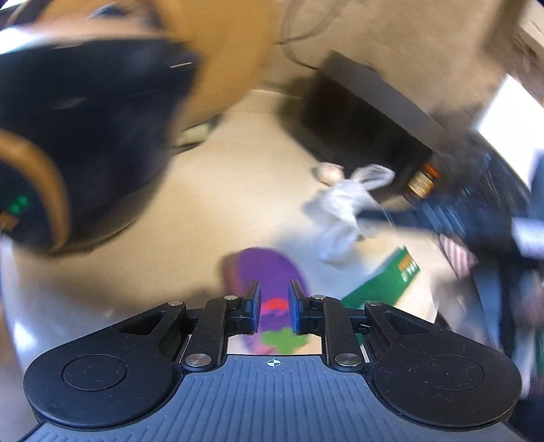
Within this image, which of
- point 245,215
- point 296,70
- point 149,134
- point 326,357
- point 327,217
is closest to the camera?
point 326,357

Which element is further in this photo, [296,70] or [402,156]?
[296,70]

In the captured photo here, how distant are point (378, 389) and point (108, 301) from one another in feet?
0.738

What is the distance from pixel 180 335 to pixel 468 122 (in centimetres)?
103.3

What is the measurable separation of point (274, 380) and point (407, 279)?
1.290 ft

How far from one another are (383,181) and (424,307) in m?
0.244

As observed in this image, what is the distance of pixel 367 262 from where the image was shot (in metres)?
0.379

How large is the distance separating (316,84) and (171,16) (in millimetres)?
444

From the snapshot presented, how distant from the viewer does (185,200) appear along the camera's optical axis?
12.26 inches

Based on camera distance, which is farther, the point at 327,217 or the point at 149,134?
the point at 327,217

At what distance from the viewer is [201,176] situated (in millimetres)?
356

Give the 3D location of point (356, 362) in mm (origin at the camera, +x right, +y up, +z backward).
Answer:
(22, -37, -58)

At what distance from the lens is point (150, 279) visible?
22.3 cm

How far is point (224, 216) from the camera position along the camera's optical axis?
321 mm

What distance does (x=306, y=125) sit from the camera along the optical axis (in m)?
0.545

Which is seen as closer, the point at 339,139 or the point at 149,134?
the point at 149,134

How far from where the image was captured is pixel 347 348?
6.5 centimetres

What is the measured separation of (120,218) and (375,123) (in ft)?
1.487

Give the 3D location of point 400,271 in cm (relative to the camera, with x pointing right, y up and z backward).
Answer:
(20.6, -7.6, -37.2)

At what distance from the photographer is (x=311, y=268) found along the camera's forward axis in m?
0.320

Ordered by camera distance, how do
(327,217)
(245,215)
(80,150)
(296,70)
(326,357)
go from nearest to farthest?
(326,357), (80,150), (245,215), (327,217), (296,70)

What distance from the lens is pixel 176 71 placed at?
140 millimetres

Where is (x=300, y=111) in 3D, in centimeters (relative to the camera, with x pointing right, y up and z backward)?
(6.3, 26.0, -54.5)
